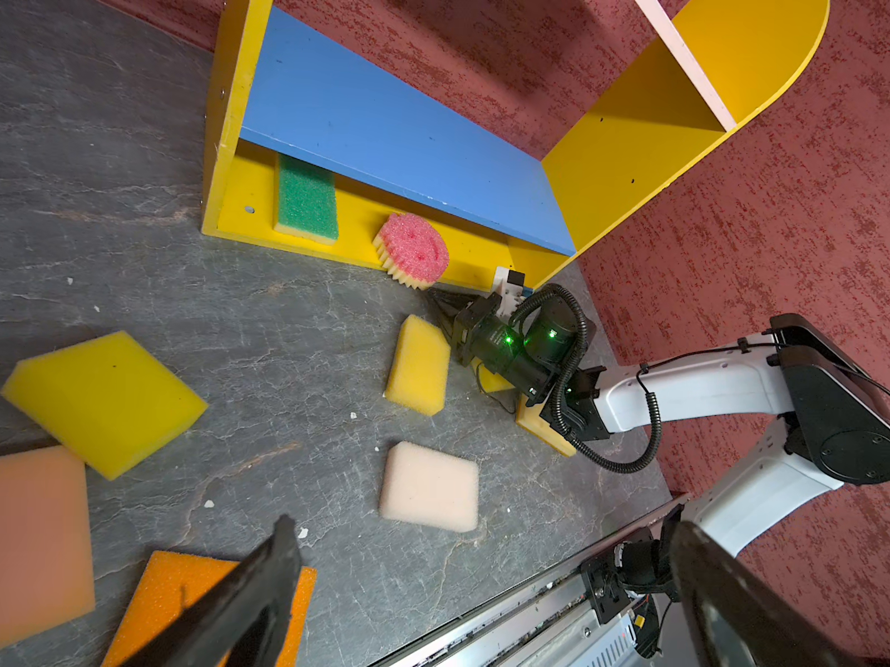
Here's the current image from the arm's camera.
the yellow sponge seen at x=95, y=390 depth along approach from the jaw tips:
16 centimeters
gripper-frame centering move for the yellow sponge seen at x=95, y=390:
Left by 27 centimeters and down by 6 centimeters
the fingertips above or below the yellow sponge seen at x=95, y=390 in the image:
Below
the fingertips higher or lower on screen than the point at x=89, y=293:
Lower
